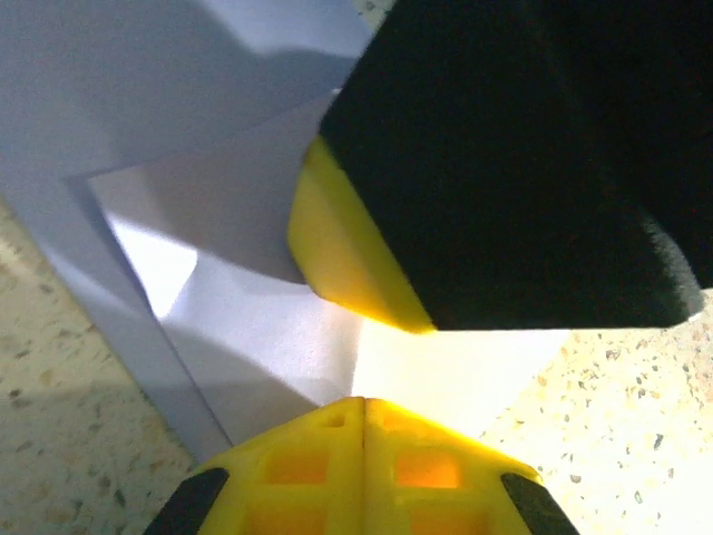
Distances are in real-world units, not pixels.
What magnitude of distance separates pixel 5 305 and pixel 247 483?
56 millimetres

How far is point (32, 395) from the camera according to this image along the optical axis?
0.251 ft

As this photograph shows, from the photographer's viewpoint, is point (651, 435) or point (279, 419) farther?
point (651, 435)

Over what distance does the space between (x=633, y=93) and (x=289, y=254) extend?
71mm

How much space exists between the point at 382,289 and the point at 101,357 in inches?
2.19

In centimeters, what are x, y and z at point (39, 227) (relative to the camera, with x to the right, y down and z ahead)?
(-6.1, -0.7, 8.2)

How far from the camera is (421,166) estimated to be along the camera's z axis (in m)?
0.06

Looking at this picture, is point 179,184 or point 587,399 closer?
point 179,184

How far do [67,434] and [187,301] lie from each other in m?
0.03

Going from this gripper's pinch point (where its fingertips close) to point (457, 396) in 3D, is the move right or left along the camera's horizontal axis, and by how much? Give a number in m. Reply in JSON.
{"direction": "right", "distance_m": 0.024}

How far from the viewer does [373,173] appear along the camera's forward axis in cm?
6.1

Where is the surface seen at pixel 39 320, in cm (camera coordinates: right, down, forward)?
(-5.9, 1.0, 7.9)

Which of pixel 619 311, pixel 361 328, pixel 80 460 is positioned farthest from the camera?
pixel 361 328

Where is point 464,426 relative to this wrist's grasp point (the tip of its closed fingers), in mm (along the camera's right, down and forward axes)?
(25, 5, 12)

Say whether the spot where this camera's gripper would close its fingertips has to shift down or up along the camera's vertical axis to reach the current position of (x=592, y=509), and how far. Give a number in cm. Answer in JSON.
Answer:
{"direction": "down", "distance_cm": 3.0}

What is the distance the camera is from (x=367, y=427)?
78 mm

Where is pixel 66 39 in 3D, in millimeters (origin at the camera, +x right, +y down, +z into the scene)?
(-62, -49, 92)

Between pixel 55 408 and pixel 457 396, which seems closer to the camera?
pixel 55 408

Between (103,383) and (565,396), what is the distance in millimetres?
112

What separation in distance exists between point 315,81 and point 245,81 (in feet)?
0.06

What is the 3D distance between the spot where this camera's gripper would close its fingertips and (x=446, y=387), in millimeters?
25

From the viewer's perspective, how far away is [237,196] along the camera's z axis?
98mm

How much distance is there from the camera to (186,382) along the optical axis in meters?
0.09

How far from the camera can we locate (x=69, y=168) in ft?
0.28

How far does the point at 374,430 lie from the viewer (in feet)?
0.25

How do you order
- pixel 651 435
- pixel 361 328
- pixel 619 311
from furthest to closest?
1. pixel 651 435
2. pixel 361 328
3. pixel 619 311

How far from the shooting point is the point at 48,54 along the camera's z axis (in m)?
0.09
